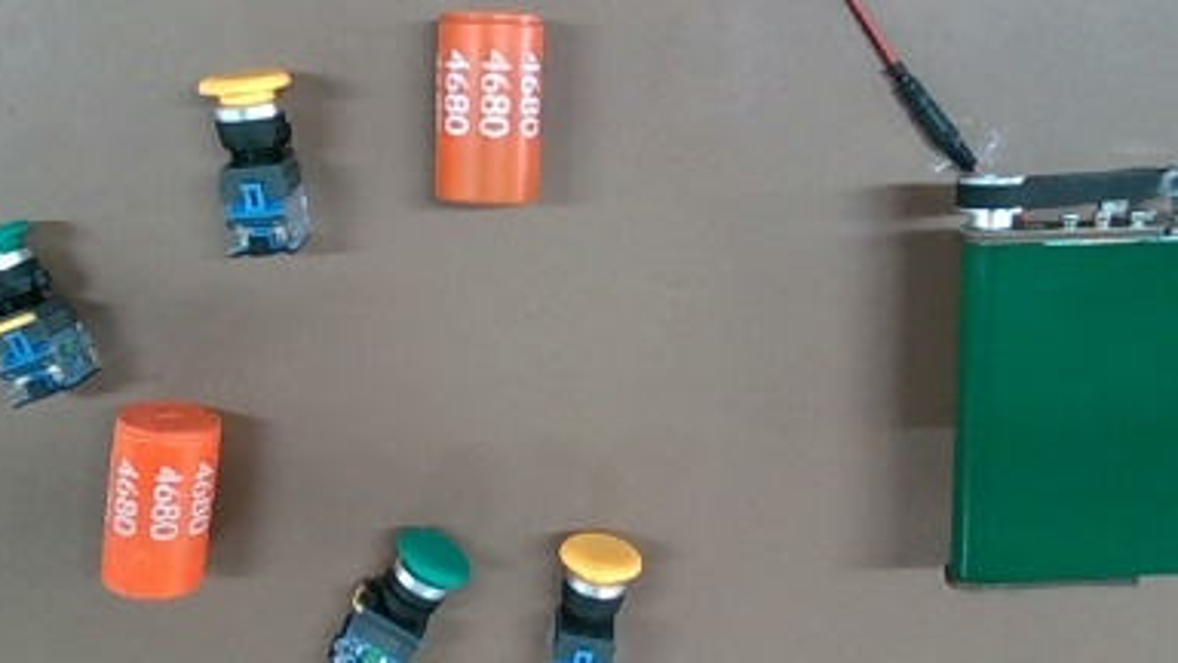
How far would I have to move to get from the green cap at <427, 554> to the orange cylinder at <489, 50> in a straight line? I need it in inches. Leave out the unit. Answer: 9.1
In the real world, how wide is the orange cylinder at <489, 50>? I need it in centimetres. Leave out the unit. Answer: 4.4
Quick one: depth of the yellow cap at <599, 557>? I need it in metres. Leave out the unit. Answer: 0.550
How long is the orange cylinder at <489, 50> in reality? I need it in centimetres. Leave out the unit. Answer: 7.8
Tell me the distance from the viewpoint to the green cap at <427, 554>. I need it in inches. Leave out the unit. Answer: 21.8
